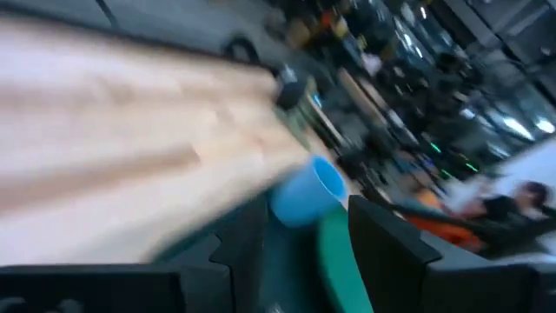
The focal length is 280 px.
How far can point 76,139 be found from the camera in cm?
29.8

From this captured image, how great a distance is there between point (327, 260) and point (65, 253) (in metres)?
0.37

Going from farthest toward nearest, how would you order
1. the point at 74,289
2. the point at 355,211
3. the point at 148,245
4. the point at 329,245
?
1. the point at 329,245
2. the point at 148,245
3. the point at 355,211
4. the point at 74,289

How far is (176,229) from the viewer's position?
31.8 centimetres

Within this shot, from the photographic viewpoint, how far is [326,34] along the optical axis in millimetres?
3655

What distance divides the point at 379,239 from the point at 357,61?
3833 mm

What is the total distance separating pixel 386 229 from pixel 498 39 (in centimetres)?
419.6

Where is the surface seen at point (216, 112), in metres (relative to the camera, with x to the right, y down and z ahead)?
(-0.115, -0.085, 0.509)

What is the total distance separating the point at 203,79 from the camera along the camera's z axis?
0.54 m

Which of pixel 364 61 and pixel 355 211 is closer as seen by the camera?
pixel 355 211

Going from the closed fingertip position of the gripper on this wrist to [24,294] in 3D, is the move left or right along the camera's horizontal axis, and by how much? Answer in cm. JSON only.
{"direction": "left", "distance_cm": 4.3}

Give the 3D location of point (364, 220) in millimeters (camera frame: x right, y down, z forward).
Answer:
(26, 19, 87)

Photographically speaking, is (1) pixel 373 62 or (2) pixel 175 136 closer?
(2) pixel 175 136

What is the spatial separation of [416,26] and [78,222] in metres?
4.00

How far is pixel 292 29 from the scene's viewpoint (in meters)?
3.82

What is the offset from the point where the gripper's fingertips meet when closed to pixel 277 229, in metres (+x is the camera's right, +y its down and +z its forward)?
(-0.015, 0.090, 0.329)

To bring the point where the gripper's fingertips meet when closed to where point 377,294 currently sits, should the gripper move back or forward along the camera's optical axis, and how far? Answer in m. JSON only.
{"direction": "back", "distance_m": 0.029}

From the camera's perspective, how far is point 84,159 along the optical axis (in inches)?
11.46

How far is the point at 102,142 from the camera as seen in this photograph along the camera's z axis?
31.7 cm

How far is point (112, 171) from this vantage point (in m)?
0.30

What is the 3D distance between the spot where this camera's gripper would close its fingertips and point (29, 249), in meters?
0.24

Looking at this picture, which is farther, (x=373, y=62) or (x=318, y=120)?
(x=373, y=62)

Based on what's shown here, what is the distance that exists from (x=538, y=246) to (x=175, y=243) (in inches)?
31.04

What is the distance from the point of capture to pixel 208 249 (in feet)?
0.21

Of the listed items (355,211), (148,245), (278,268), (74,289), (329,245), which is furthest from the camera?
(329,245)

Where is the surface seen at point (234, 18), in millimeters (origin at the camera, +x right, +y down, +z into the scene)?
(-513, -1560, 3099)

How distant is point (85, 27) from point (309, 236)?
0.46 meters
